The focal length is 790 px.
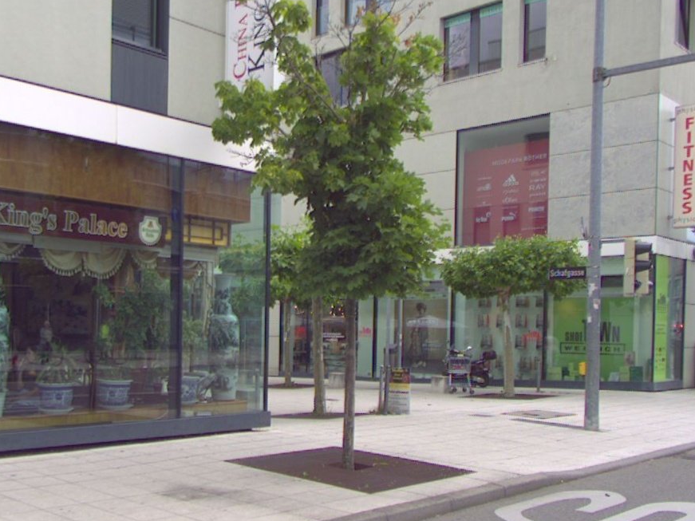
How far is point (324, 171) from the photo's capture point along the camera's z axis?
27.6ft

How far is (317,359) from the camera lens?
31.5 metres

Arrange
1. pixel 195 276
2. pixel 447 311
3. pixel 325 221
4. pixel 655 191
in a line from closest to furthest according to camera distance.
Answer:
pixel 325 221
pixel 195 276
pixel 655 191
pixel 447 311

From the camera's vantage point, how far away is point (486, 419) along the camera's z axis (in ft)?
46.0

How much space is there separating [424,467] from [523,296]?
47.9 feet

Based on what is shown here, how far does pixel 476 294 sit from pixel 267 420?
39.2ft

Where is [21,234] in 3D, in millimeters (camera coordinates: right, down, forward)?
(-3801, -333, 8824)

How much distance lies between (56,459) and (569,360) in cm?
2013

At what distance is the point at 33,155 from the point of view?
8.75 metres

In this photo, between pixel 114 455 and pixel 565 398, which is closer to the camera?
pixel 114 455

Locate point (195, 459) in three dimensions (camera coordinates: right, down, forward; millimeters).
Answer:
(-1629, 2078, 8350)

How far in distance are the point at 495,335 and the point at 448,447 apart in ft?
55.2

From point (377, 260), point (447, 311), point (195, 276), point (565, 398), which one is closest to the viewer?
point (377, 260)

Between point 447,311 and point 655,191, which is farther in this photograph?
point 447,311

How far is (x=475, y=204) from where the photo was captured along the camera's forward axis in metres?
27.5

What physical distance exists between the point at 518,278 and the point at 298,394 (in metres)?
6.22

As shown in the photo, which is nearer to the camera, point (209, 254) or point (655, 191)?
point (209, 254)

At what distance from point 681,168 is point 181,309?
55.7 feet

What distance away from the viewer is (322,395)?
20.8 m

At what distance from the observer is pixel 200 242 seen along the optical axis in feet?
36.7

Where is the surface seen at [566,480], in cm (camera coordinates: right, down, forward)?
(231, 230, 908)

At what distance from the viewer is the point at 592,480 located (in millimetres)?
9191

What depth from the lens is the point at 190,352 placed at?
468 inches
